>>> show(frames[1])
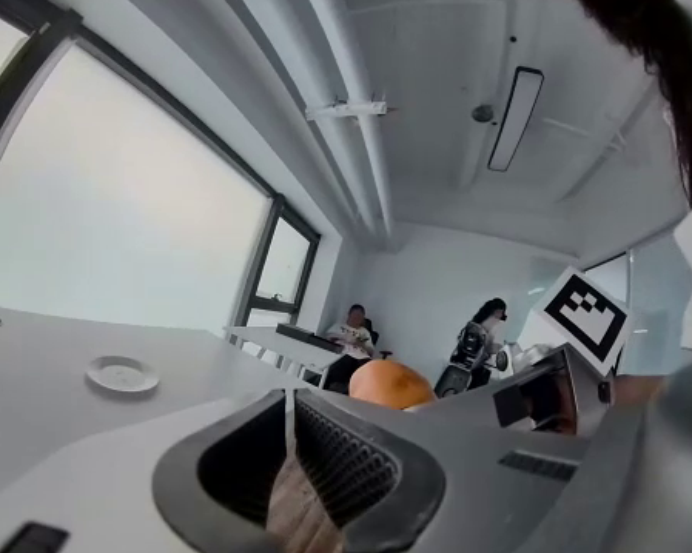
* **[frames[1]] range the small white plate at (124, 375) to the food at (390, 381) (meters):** 0.51
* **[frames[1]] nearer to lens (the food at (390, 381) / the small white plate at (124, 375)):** food
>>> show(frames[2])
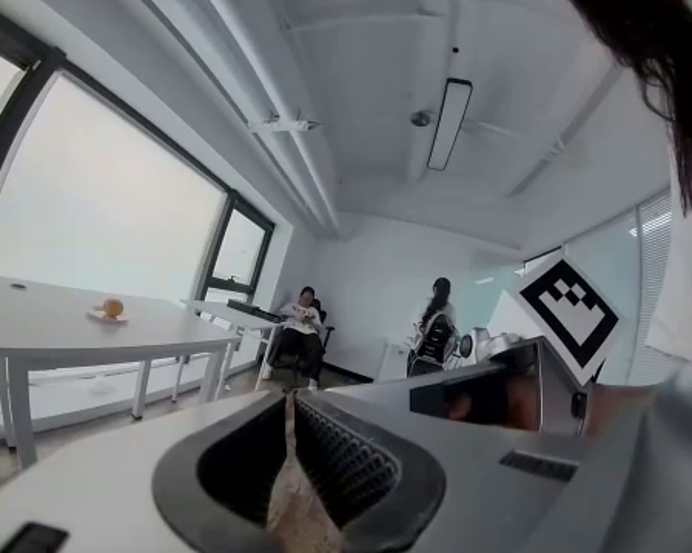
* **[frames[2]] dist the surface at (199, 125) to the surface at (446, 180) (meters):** 3.58
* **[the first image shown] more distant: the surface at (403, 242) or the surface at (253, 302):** surface at (403, 242)
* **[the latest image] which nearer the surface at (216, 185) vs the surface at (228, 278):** surface at (216, 185)
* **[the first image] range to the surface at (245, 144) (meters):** 1.12
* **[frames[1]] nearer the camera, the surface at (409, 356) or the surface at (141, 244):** surface at (141, 244)
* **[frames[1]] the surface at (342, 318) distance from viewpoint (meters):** 3.20
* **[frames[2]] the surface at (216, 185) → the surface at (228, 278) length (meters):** 0.97
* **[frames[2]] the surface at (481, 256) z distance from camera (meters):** 3.36
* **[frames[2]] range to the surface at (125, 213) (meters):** 1.01
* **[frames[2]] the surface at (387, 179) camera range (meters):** 3.75
